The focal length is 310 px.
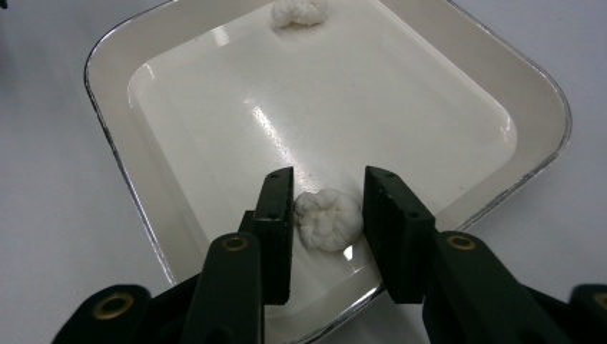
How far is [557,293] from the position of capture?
0.327 ft

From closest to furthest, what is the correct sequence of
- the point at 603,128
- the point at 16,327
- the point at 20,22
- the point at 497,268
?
the point at 497,268, the point at 16,327, the point at 603,128, the point at 20,22

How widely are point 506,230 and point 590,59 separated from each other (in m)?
0.098

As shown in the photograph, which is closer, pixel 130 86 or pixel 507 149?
pixel 507 149

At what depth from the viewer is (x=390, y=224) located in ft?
0.249

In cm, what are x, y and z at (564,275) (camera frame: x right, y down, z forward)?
(8.7, 3.4, 10.2)

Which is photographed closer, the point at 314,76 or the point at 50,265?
the point at 50,265

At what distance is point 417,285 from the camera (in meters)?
0.071

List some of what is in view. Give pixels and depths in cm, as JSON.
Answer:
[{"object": "tray", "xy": [108, 122], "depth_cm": 11.7}]

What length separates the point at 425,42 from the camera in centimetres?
14.6

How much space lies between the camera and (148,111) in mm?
135

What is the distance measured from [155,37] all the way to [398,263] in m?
0.143

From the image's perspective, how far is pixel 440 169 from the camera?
0.384 ft

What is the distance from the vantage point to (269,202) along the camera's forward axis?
78 millimetres

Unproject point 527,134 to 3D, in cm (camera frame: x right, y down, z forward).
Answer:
(8.6, -1.5, 11.7)

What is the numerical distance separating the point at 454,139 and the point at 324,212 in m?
0.063

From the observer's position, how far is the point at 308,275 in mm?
102

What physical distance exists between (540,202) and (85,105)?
193 mm
